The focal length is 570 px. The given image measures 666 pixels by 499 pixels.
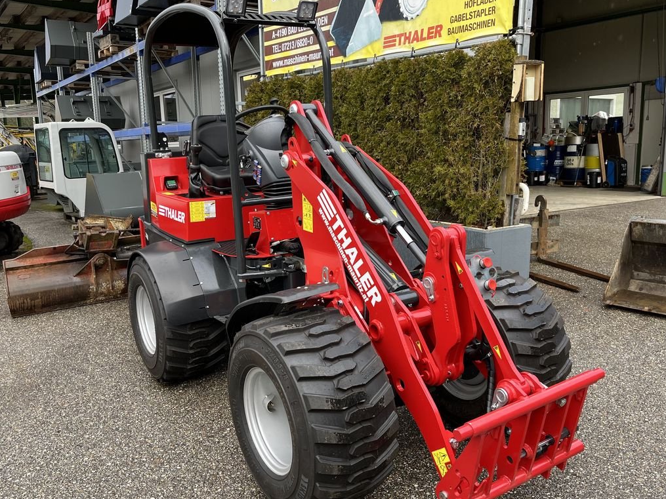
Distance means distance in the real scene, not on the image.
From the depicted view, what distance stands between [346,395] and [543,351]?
107cm

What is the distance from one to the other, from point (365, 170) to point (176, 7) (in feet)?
5.39

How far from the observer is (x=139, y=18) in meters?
11.7

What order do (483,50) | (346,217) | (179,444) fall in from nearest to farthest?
(346,217) → (179,444) → (483,50)

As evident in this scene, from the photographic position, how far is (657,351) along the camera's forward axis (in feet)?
14.0

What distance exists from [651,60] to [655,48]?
0.30 meters

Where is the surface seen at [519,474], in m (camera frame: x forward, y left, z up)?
(2.17, -0.72, -0.86)

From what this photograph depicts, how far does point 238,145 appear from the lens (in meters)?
3.92

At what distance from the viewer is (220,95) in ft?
35.8

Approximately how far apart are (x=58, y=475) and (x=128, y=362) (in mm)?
1467

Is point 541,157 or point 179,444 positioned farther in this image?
point 541,157

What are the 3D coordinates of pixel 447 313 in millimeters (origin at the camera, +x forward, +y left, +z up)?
(2396, -485, -269)

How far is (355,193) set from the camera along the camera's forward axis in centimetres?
274

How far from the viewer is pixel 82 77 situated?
16.5 meters

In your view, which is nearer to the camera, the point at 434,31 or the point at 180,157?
the point at 180,157

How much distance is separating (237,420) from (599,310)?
12.5 ft

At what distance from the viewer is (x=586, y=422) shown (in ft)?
10.8

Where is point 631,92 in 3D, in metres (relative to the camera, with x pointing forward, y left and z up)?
(15.14, -8.00, 4.20)

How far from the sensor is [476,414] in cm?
301

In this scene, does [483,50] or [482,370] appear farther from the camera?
[483,50]

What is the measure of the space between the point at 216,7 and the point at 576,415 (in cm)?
939

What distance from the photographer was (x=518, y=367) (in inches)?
103

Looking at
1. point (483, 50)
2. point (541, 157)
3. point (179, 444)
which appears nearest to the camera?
point (179, 444)
